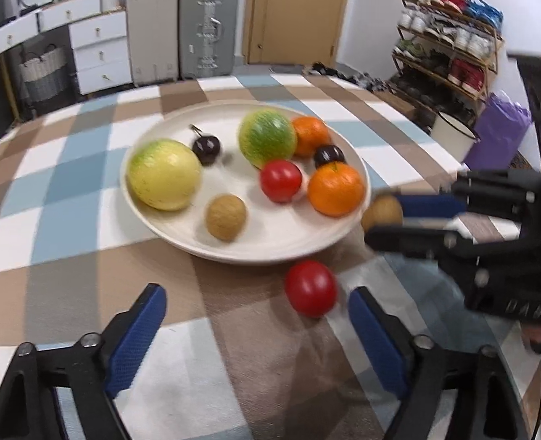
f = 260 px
(1) Tell me the distance between the camera and point (95, 318).
Solution: About 119 millimeters from the camera.
(2) Tell me the distance between the camera and point (222, 213).
Solution: About 152 millimeters from the camera.
(3) Tell me the distance between the camera and point (278, 19).
Solution: About 1662 millimeters from the camera.
(4) Tell me the distance between the camera and point (105, 78).
Solution: About 1138 millimeters from the camera.
